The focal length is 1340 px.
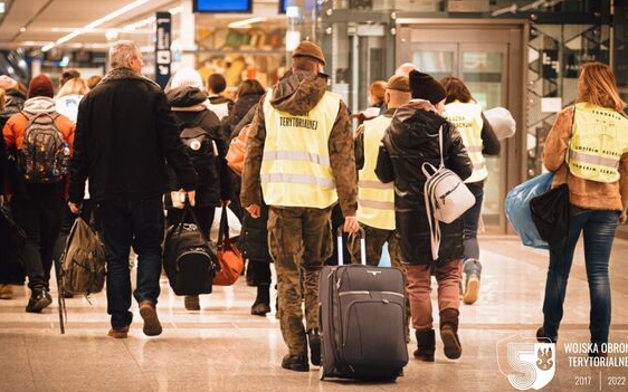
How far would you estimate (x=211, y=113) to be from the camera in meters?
10.1

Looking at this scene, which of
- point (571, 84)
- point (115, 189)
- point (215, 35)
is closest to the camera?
point (115, 189)

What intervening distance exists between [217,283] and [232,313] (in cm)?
74

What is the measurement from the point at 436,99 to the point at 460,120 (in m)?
2.38

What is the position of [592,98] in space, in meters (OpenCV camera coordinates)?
(1.65, -0.57, 7.94)

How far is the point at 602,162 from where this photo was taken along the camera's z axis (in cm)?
788

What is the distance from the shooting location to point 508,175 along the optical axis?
1677cm

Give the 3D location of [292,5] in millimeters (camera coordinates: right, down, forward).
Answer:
(-289, -2537, 17819)

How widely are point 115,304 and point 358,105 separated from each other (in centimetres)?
801

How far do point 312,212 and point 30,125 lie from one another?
3.28m

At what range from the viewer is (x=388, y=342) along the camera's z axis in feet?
23.4

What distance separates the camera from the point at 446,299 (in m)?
7.97

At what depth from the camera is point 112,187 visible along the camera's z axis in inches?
335

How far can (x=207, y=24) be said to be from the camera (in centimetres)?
2835

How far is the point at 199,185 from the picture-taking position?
9.90 meters

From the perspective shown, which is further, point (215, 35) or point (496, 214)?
point (215, 35)

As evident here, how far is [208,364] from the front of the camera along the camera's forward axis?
786 centimetres

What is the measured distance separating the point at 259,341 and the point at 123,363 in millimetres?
1203

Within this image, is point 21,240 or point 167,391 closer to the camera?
point 167,391

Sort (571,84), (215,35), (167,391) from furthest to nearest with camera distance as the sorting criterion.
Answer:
(215,35)
(571,84)
(167,391)

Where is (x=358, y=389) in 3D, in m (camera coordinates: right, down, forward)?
(0.23, 1.03, 7.13)

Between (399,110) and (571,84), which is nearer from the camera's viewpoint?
(399,110)

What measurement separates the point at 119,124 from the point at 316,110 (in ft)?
5.23
